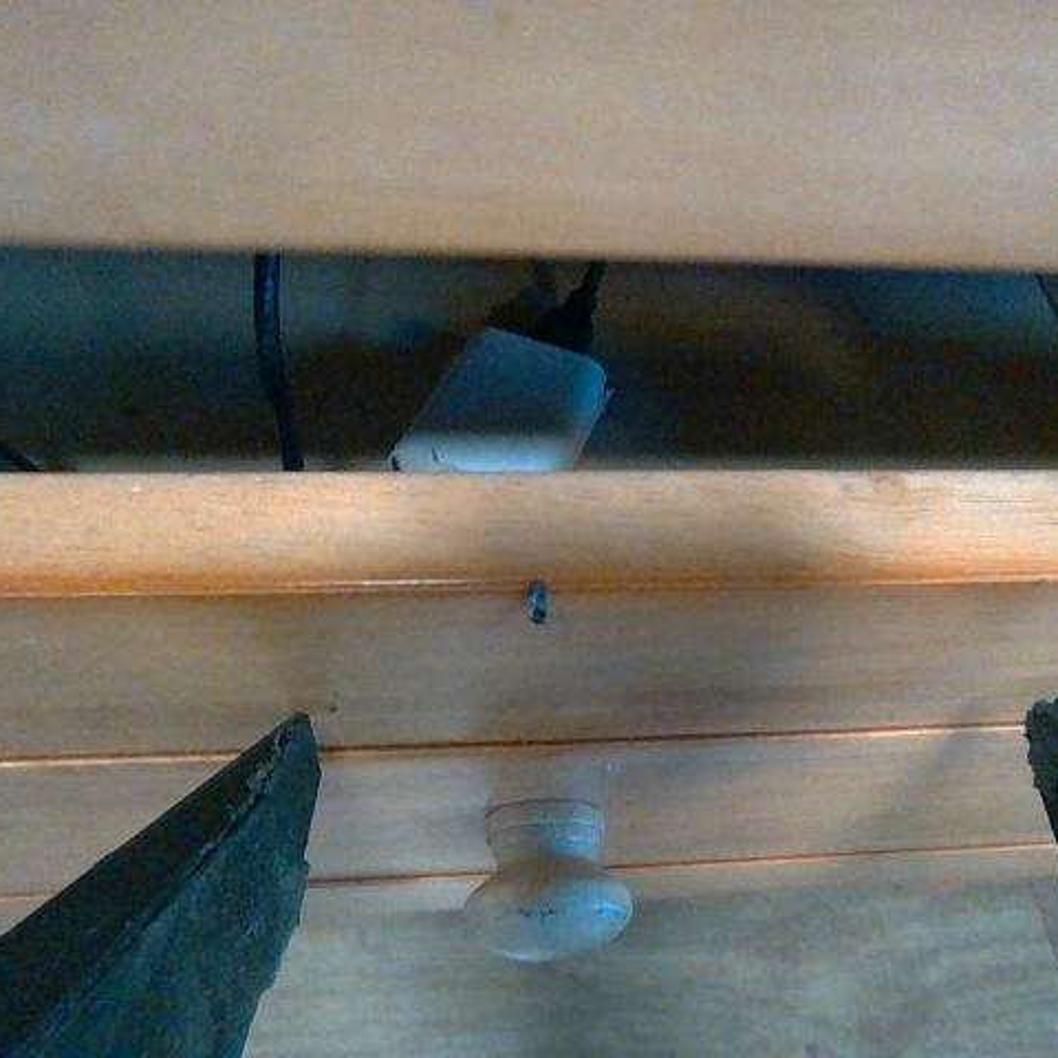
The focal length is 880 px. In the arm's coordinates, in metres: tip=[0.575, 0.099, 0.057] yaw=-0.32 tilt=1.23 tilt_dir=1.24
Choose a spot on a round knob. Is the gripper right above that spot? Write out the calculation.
Round knob: pixel (549, 904)
Spot straight below the gripper: (661, 736)
Error right in the image ≈ -0.011 m
Error up in the image ≈ -0.007 m
Image right, in the arm's axes = (cos(yaw), sin(yaw)) = (cos(-0.32), sin(-0.32)) = (0.949, -0.315)
Image up, in the arm's axes = (-sin(yaw), cos(yaw)) = (0.315, 0.949)
Move = error right · image right + error up · image up = -0.011 · (0.949, -0.315) + (-0.007) · (0.315, 0.949) = (-0.013, -0.003) m
Goal = tip + move = (0.575, 0.099) + (-0.013, -0.003) = (0.562, 0.096) m
Distance to move = √((-0.013)² + (-0.003)²) = 0.013 m
Lined up (within 0.02 m)? 0.013 < 0.02, so yes
